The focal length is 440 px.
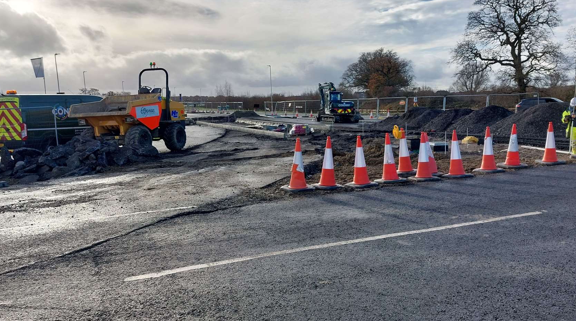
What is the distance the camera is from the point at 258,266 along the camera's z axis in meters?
4.22

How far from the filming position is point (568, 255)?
427 cm

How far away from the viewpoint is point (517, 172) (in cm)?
912

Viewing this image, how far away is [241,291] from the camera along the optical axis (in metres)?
3.68

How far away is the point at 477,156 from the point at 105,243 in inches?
380

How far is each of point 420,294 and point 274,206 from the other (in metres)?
3.42

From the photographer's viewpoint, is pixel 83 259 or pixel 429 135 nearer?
pixel 83 259

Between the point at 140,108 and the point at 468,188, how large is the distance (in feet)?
33.3

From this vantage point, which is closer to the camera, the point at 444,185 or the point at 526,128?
the point at 444,185

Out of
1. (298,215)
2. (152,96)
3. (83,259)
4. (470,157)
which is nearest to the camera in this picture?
(83,259)

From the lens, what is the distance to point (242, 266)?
4.23 m

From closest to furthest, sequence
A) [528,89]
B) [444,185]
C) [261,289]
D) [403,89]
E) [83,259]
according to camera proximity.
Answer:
[261,289] < [83,259] < [444,185] < [528,89] < [403,89]

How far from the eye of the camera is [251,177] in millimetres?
9536

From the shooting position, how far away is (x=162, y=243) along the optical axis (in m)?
5.05

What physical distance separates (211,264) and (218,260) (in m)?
0.12

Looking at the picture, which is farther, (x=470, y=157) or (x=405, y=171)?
(x=470, y=157)

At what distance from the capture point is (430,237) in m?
4.95

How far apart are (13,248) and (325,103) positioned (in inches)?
1106

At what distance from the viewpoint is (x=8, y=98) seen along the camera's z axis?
1429 centimetres

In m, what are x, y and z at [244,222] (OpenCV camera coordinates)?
(-0.57, 0.82, 5.85)

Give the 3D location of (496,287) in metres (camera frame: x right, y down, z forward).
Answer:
(1.73, 1.04, 3.62)

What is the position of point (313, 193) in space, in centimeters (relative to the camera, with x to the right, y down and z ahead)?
(45, 57, 757)

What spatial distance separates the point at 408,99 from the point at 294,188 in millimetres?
30241
